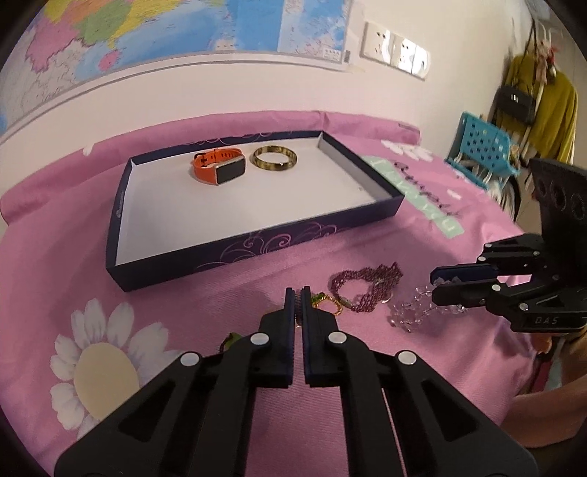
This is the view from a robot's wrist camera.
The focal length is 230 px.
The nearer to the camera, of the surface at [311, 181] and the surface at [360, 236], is the surface at [360, 236].
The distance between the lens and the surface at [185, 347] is twelve centimetres.
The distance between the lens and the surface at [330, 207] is twenty-five centimetres.
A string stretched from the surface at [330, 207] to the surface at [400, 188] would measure fourteen centimetres.
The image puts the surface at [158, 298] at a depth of fourteen centimetres.
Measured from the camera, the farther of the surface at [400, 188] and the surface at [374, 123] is the surface at [374, 123].
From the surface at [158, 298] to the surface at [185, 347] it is five centimetres.
